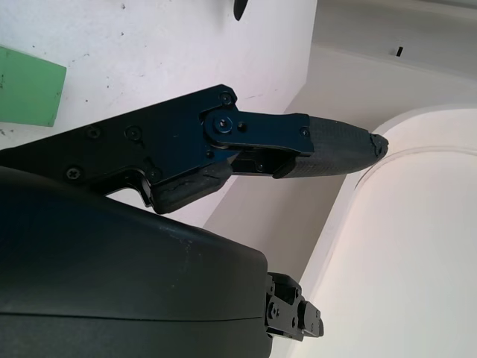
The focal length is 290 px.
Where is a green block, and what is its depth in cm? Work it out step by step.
Location: (28, 87)
Opposite edges: (25, 123), (33, 57)
Size in the image = √((33 - 25)² + (123 - 57)²) = 66 px
Real size ≈ 4.9 cm
Distance from the camera = focal length × real size / size in the image = 290 × 4.9 / 66 = 21.5 cm
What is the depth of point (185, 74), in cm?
43.9
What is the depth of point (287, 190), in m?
1.13
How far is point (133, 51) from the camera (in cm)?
33.8
